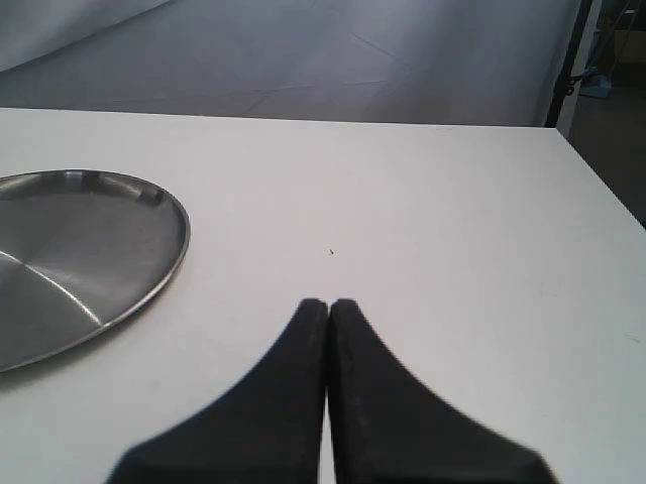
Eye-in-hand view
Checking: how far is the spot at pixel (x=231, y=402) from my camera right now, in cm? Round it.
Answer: 7
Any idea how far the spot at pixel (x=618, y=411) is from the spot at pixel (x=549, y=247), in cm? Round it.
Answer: 17
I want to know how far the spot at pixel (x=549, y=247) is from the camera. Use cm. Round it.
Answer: 44
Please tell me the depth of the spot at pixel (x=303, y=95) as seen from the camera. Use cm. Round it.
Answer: 96
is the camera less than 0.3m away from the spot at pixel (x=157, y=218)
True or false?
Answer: False
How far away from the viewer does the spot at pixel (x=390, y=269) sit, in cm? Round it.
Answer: 41
